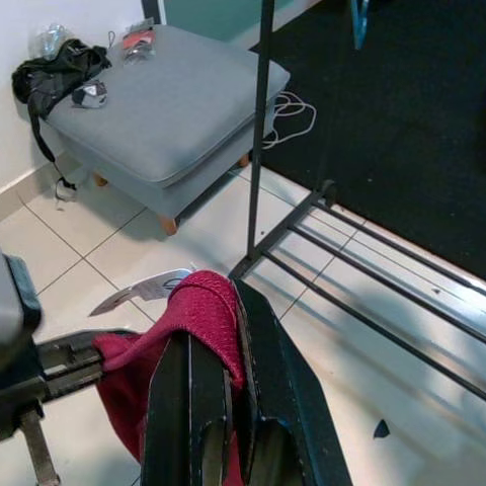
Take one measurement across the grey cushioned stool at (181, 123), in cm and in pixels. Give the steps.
Physical size ≈ 50.0 cm
Endpoints: (108, 54), (229, 168)
Apparent size = √((229 - 108)² + (168 - 54)²) = 166 px
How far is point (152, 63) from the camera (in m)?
1.177
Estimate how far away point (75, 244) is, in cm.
128.2
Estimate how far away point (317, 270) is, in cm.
113.4
